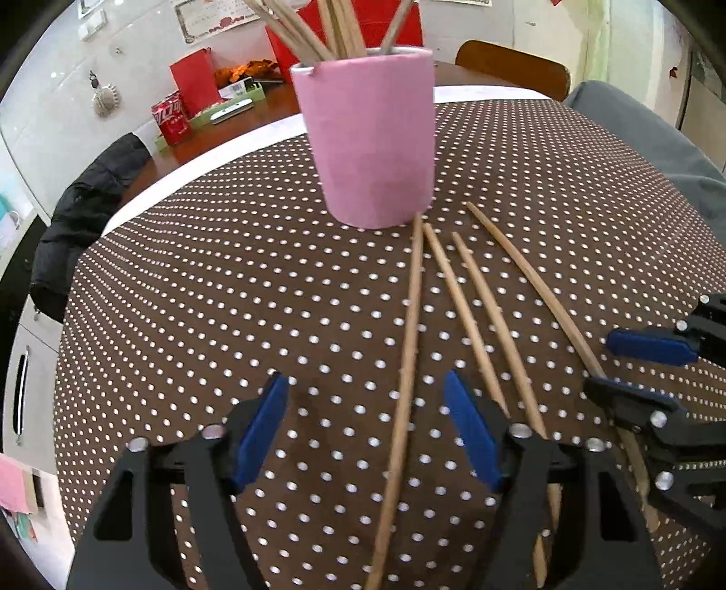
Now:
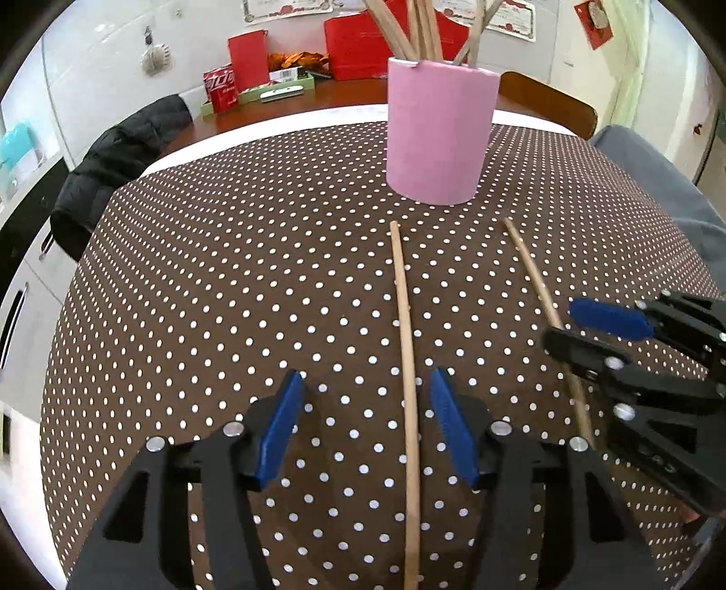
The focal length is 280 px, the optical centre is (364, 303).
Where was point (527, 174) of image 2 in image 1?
[495, 159]
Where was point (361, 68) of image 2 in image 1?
hidden
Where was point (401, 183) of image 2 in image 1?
[341, 207]
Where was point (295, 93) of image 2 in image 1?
[245, 107]
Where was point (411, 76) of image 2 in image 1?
[317, 82]
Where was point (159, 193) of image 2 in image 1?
[116, 254]
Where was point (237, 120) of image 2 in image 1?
[187, 151]
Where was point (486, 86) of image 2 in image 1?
[413, 70]
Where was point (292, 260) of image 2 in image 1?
[231, 328]
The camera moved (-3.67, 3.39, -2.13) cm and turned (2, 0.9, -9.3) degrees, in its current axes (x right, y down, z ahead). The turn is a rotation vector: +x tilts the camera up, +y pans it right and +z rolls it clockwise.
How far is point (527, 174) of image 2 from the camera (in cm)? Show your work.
Match in image 1: (495, 159)
Lens distortion: too large to triangulate
Depth ≈ 24.3 cm
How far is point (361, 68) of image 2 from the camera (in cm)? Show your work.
Match in image 1: hidden, so can't triangulate
Depth ≈ 56.7 cm
